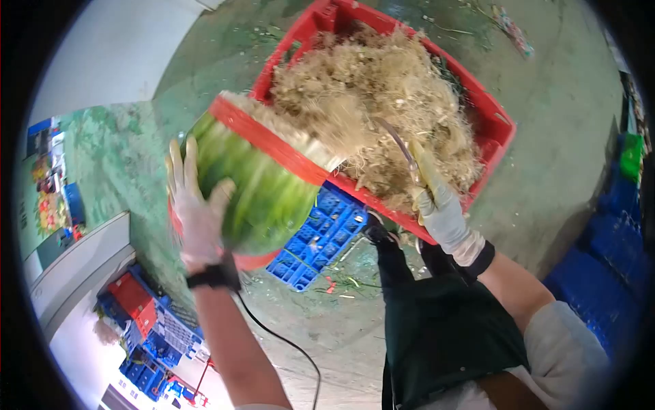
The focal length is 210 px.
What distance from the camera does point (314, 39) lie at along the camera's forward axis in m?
0.455

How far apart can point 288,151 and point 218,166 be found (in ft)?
0.332

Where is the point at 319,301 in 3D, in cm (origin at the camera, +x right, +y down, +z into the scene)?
(-11.0, 52.2, 106.1)

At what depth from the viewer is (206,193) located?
0.251 metres

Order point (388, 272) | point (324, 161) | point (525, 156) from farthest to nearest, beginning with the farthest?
1. point (525, 156)
2. point (388, 272)
3. point (324, 161)

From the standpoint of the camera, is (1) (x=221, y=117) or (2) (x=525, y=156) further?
(2) (x=525, y=156)

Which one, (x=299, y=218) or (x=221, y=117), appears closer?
(x=221, y=117)

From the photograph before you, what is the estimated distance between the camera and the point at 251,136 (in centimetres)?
25.4

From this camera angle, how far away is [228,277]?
0.875 feet

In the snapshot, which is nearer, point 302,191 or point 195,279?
point 195,279

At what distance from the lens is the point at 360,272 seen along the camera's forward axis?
955 mm

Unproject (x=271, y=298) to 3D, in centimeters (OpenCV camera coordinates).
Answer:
(-39.0, 53.1, 108.0)

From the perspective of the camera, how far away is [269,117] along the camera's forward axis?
0.285 metres

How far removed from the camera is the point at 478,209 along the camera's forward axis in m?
0.788

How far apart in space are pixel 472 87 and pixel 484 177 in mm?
237

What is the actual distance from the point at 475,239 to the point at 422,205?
0.099 metres

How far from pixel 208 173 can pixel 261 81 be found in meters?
0.310

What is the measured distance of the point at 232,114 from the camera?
0.253 m

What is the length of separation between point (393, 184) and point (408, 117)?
0.189 m

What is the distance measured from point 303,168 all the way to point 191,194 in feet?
0.548

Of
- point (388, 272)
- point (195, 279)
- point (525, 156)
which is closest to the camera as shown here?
point (195, 279)

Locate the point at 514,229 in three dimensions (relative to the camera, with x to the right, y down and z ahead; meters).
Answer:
(0.890, 0.119, 0.788)

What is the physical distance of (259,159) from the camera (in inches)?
10.13
